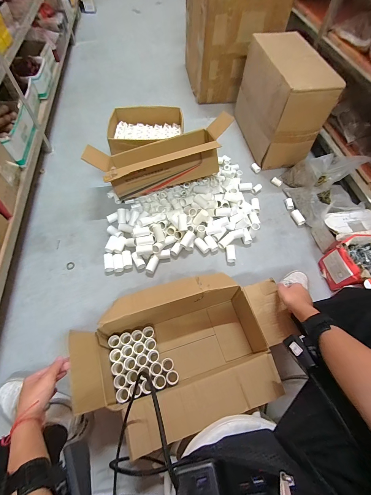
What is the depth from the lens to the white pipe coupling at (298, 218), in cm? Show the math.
Edge pixels: (292, 210), (303, 225)
True size across the view: about 7.2 cm
Size in the image = sqrt((303 - 292)^2 + (225 - 210)^2) = 19 px
Focal length: about 230 px
Depth = focal length * true size / size in the image = 230 * 7.2 / 19 = 87.2 cm
